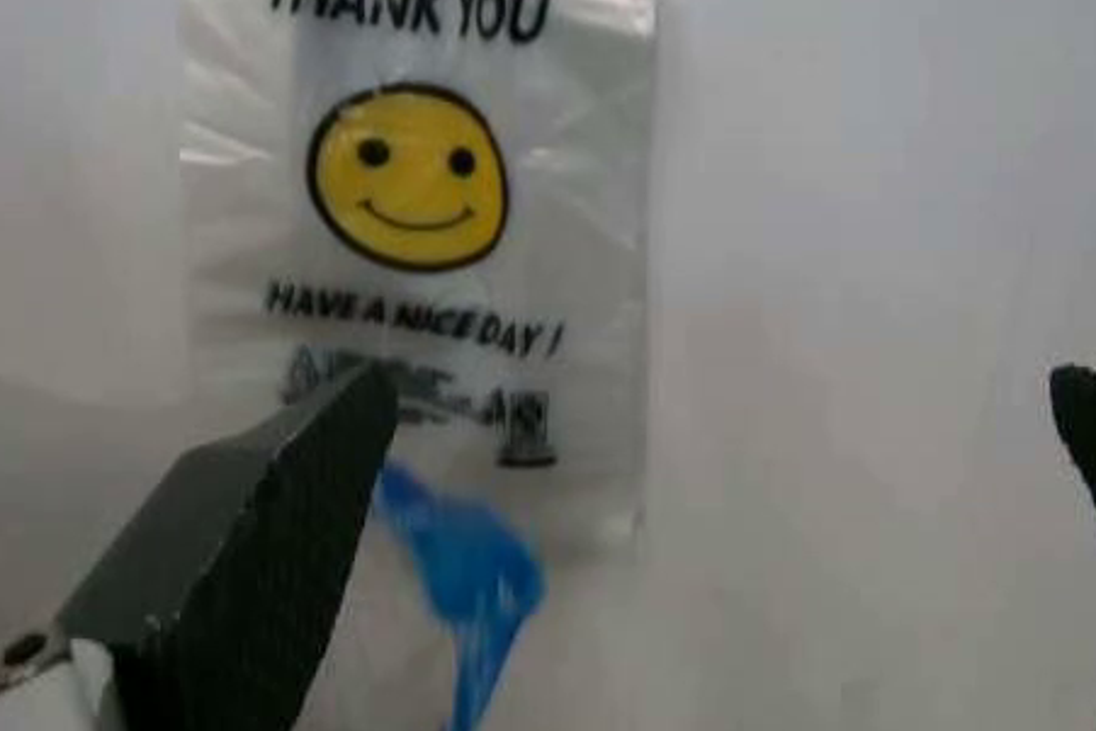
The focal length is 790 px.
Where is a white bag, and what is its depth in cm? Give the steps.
Location: (416, 129)
Edge pixels: (182, 167), (646, 180)
Size in the image = sqrt((646 - 182)^2 + (180 - 167)^2) = 464 px
True size ≈ 29.7 cm
Distance from the camera = focal length * true size / size in the image = 790 * 29.7 / 464 = 50.6 cm
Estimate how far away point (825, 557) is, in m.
0.555
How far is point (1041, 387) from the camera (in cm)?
50.8
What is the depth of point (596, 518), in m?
0.553
